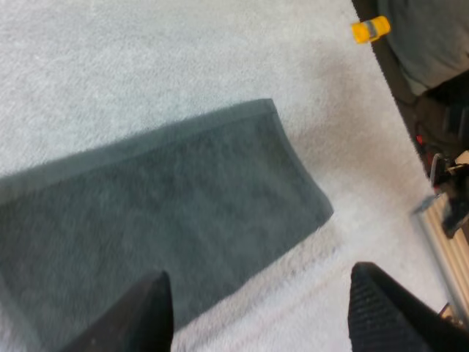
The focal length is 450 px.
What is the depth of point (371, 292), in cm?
9.6
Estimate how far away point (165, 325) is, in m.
0.11
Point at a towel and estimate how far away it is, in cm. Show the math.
Position in the image: (162, 213)
Edge pixels: (129, 139), (188, 323)
Size in the image = √((188 − 129)² + (323 − 139)²) = 193 px
Actual size ≈ 14.2 cm
Depth = focal length × actual size ÷ size in the image = 450 × 14.2 ÷ 193 = 33.1 cm
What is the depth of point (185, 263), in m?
0.34
